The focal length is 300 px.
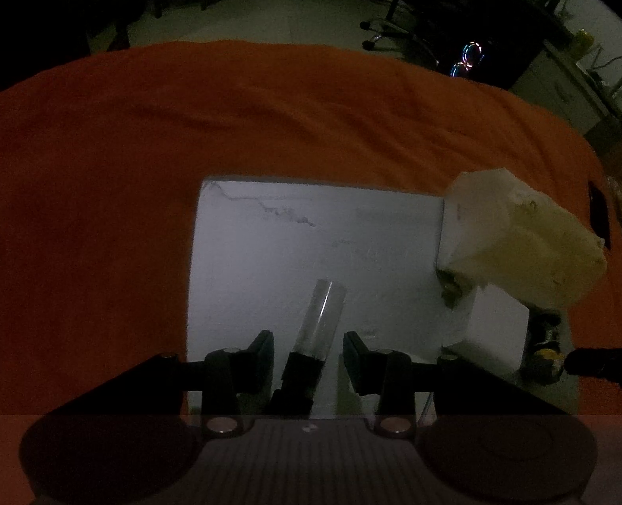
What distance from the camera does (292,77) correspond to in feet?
1.112

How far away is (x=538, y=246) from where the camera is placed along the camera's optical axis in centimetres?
16.6

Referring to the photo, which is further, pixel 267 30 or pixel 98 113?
pixel 267 30

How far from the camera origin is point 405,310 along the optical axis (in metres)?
0.194

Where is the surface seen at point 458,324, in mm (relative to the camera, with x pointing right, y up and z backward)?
(101, -48, -181)

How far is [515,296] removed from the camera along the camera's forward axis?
0.191 metres

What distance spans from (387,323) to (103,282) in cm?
21.7

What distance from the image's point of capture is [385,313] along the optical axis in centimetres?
19.1

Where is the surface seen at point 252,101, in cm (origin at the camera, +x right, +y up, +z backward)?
(-6.8, 17.6, -30.7)

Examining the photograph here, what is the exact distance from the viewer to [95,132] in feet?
0.825

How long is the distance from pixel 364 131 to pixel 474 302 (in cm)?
23.3

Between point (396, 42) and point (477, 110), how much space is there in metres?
1.372

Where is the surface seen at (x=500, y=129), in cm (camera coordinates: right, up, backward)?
(31.6, 21.2, -39.3)

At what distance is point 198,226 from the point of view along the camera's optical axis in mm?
190

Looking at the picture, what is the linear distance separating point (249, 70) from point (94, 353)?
36.4 cm

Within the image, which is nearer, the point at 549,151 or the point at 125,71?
the point at 125,71

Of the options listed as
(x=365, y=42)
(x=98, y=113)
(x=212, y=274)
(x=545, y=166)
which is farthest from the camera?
(x=365, y=42)

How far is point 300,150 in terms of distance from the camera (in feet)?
0.941

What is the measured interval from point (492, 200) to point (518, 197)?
0.74 inches

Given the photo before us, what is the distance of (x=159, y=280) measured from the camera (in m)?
0.204

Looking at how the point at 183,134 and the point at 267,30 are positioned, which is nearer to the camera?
the point at 183,134

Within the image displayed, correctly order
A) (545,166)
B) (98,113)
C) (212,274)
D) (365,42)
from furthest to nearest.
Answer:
(365,42), (545,166), (98,113), (212,274)

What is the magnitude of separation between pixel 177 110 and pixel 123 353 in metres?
0.257
